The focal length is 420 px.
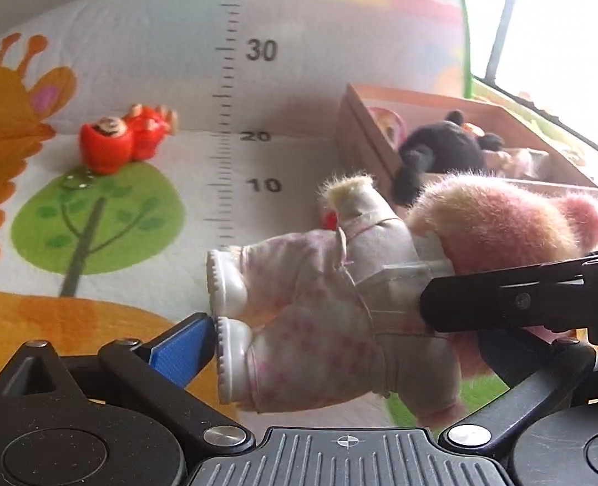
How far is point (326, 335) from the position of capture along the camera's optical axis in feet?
0.42

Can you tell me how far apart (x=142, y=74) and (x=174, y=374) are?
37.6 cm

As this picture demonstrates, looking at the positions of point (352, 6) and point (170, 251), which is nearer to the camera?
point (170, 251)

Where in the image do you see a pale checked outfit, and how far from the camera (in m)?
(345,293), 0.133 m

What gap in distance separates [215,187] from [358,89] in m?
0.19

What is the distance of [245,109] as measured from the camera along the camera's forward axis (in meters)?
0.43

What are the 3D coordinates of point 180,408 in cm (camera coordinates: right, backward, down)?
(-2.3, -7.3, 3.2)

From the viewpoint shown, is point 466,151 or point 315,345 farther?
point 466,151

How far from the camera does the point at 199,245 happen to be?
28.5cm

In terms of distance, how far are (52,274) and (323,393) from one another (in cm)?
20.4

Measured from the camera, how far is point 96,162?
322 millimetres

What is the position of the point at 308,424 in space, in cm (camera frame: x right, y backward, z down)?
(0.3, -18.1, 8.5)

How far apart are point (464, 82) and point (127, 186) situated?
0.40m

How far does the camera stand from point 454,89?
1.514 feet

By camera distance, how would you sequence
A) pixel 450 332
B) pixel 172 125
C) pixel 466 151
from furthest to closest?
pixel 172 125
pixel 466 151
pixel 450 332

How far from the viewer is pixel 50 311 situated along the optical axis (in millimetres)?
216

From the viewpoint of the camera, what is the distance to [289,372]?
127mm

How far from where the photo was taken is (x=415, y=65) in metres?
0.44

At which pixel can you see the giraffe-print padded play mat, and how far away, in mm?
[40, 204], 293 mm
